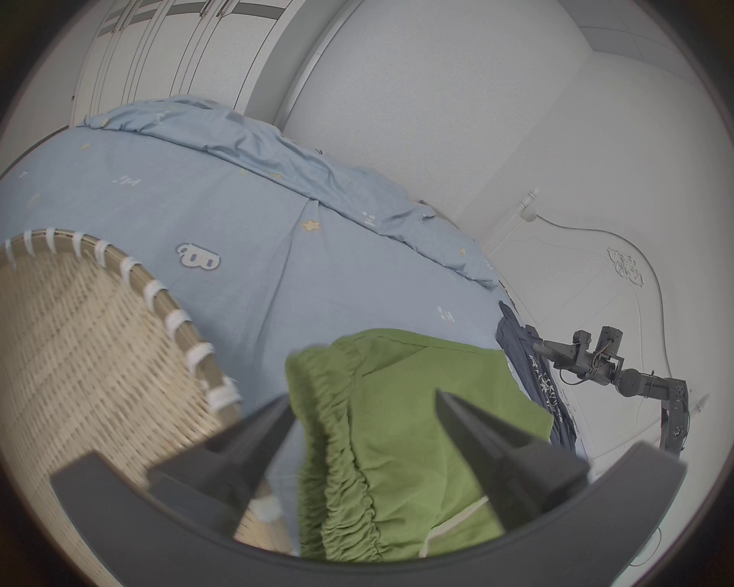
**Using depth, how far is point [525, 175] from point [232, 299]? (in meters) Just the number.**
1.745

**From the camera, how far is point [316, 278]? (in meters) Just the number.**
0.248

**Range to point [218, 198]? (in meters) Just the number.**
0.239

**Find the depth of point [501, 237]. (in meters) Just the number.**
1.088

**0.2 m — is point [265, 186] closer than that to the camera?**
no

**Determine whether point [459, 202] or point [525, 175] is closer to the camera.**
point [525, 175]

